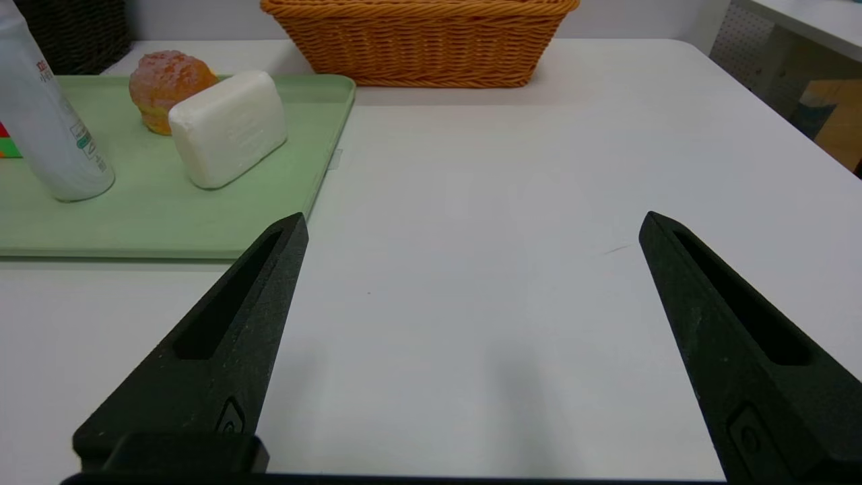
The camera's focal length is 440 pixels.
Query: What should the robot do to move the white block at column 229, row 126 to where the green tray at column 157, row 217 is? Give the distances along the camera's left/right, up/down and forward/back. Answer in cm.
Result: left by 4.5, down by 6.5 and back by 0.9
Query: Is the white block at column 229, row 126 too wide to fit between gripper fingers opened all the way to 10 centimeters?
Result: No.
